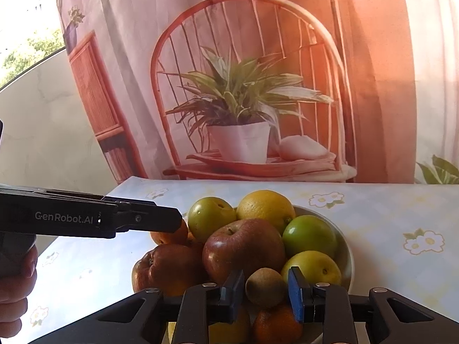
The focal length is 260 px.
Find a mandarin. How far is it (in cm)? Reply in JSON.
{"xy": [277, 324], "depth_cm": 14.9}
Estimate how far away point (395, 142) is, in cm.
39.2
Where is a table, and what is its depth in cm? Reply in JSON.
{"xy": [417, 212], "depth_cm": 26.1}
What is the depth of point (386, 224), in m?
0.258
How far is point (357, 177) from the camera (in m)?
0.454
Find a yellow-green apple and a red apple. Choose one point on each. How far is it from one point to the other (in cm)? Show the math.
Yellow-green apple: pixel (312, 268), depth ≈ 17.2 cm
Red apple: pixel (242, 247), depth ≈ 18.5 cm
Gap in the image plane ≈ 5.0 cm
Depth gap = 18.5 - 17.2 = 1.3 cm
Distance = √(gap in the image plane² + depth gap²) = √(5.0² + 1.3²) = 5.2 cm
